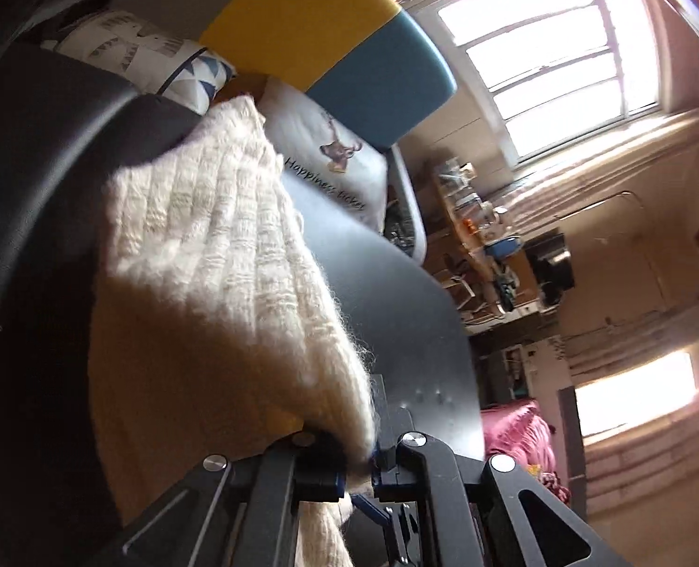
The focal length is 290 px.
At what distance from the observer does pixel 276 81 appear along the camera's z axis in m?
0.651

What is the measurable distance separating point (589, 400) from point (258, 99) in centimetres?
340.9

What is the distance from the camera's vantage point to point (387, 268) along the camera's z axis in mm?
543

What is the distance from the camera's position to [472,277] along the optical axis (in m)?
1.501

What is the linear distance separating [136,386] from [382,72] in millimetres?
964

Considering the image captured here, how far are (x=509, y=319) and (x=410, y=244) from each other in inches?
76.94

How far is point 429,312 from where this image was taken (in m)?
0.624

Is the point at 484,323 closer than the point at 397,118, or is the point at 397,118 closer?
the point at 397,118

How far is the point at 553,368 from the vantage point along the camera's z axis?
7.479 ft

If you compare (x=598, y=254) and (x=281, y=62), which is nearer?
(x=281, y=62)

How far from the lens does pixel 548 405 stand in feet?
7.128

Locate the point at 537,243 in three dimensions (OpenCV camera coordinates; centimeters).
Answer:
(160.7, -36.9, 208.8)

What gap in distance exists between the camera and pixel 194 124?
292 millimetres

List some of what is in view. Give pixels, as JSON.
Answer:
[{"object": "sweater", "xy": [206, 258]}, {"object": "patterned cushion", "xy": [145, 57]}]

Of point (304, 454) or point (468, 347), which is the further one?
point (468, 347)

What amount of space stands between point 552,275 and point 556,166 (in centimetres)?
133.8

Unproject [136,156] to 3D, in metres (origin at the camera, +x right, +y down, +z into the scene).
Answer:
(-0.219, -0.137, 0.216)

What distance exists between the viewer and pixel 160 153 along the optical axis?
241 mm
